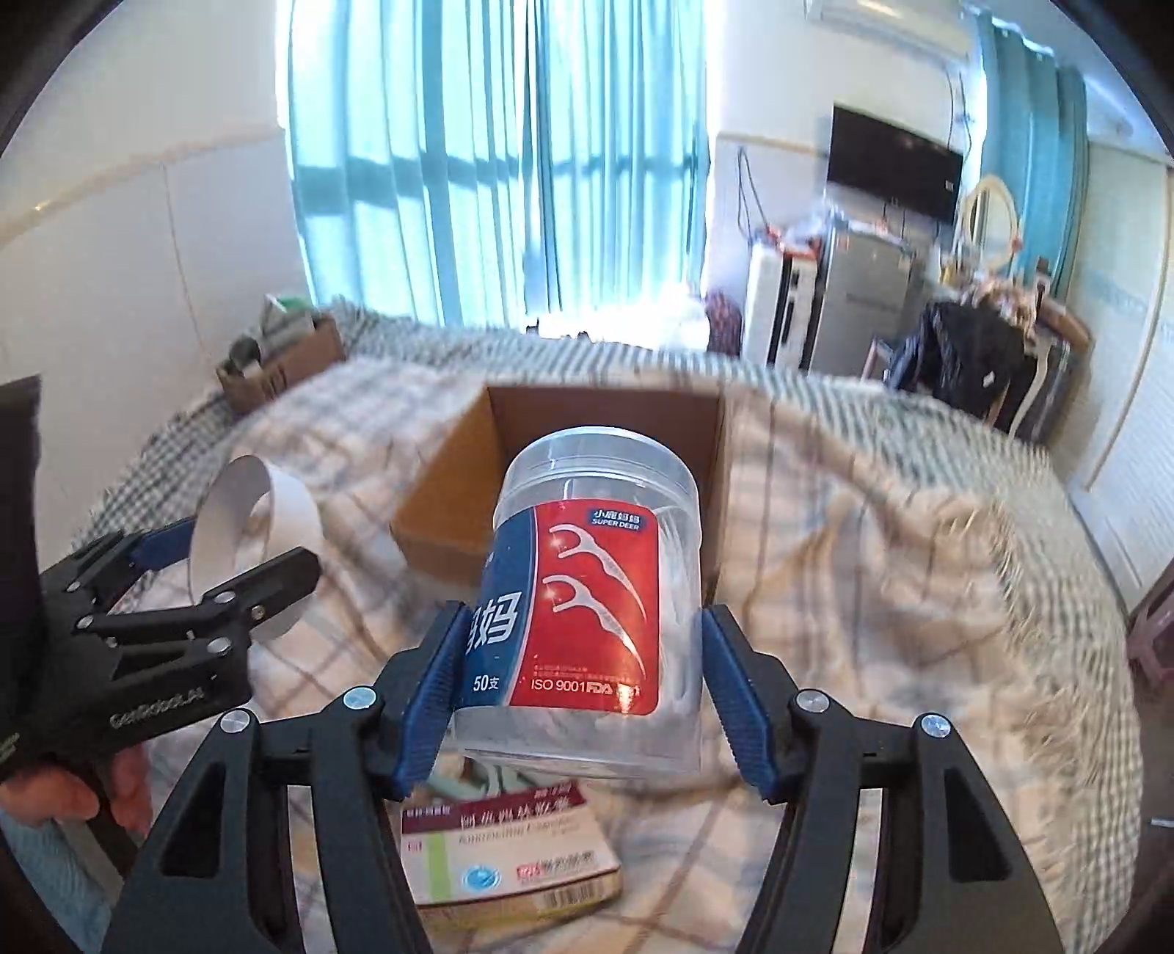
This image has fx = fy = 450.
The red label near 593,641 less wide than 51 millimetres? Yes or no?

Yes

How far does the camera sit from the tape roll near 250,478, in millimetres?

That's 169 millimetres.

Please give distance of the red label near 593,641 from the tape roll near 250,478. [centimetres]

About 18.2 centimetres, straight-line.

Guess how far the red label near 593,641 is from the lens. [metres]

Roughly 0.088 metres from the viewpoint.

